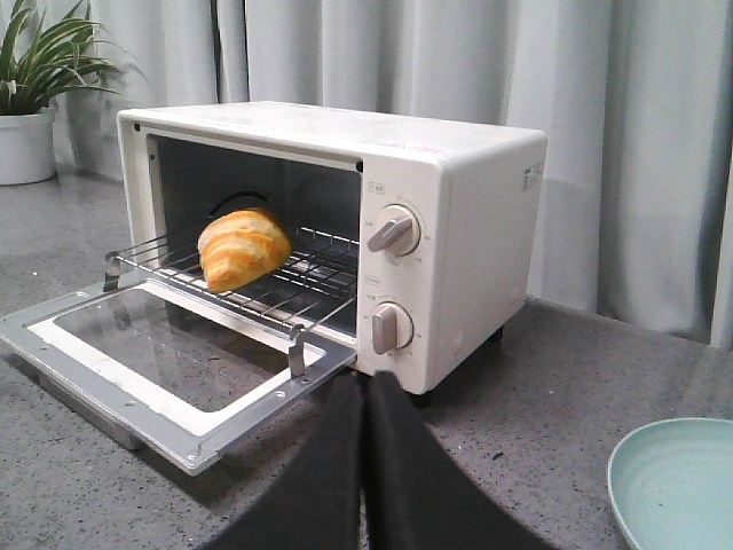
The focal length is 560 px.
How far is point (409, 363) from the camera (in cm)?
41.8
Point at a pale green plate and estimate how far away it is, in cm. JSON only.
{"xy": [670, 469], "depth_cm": 38.8}
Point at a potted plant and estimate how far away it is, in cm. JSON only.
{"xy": [57, 63], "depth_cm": 103.9}
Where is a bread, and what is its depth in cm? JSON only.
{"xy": [243, 245], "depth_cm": 48.2}
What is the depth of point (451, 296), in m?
0.414
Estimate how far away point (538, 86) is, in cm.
60.0
